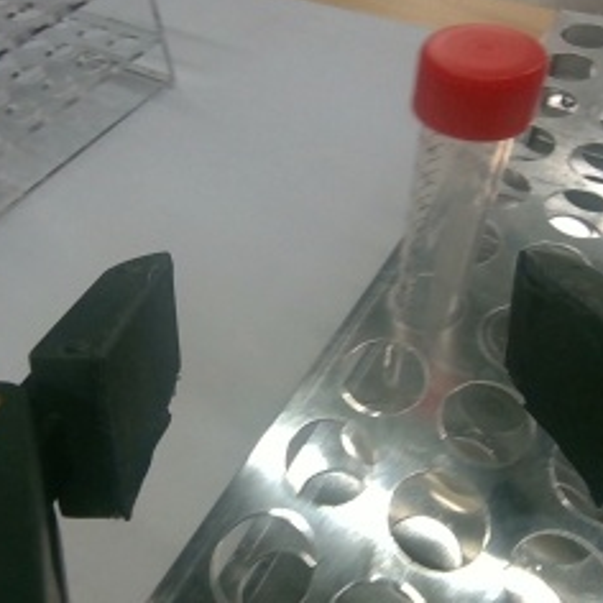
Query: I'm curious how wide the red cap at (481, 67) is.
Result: About 0.7 in, judging by the image.
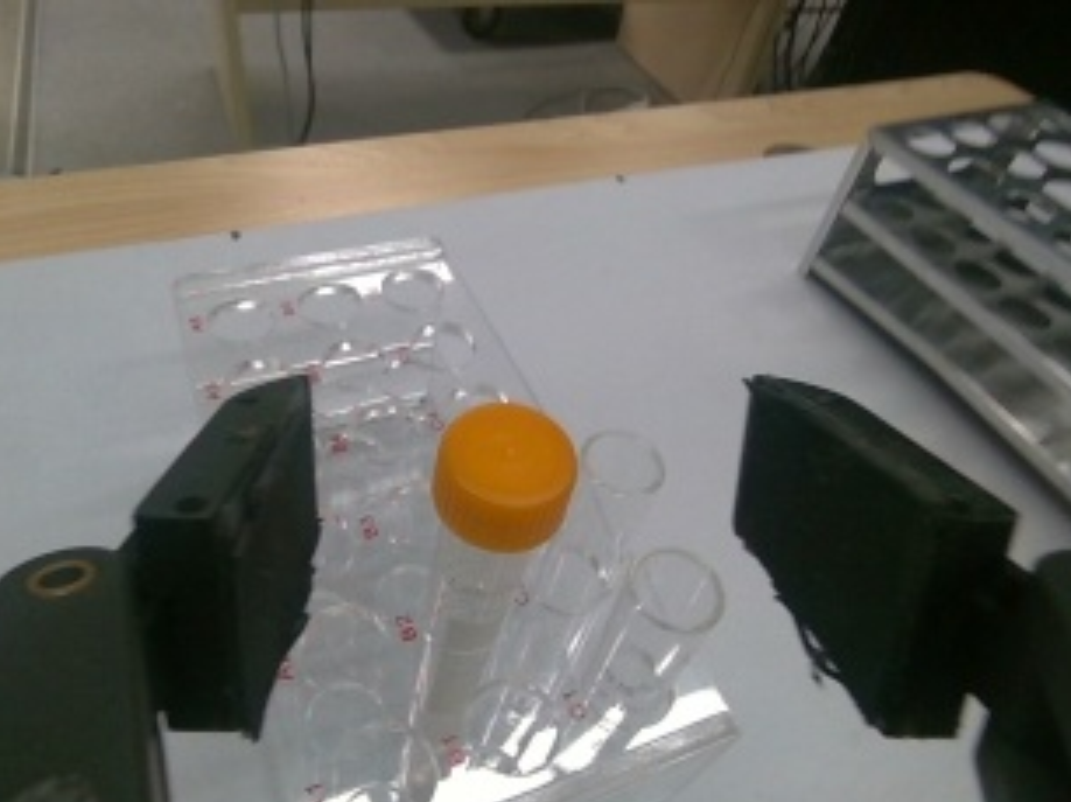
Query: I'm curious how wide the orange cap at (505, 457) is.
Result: About 0.7 in, judging by the image.
